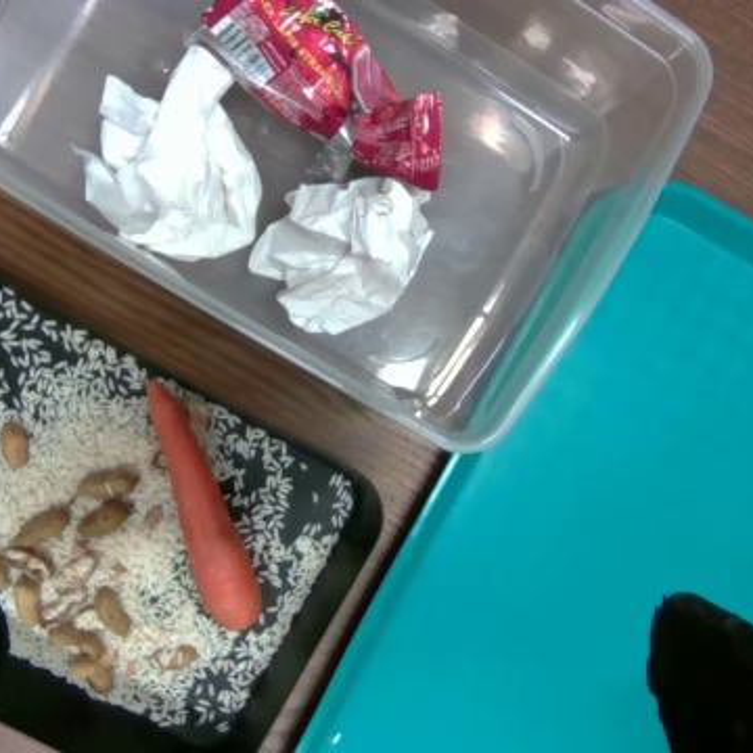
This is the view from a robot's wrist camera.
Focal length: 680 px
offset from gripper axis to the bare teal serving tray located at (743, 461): right 225 millimetres; down 130 millimetres
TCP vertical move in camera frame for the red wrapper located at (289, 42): up
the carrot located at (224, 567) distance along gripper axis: 184 millimetres
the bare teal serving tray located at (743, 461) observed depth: 368 millimetres
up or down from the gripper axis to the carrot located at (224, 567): down
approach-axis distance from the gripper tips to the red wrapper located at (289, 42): 283 millimetres
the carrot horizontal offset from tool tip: left 51 millimetres
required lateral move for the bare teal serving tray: right
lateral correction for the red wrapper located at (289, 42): left
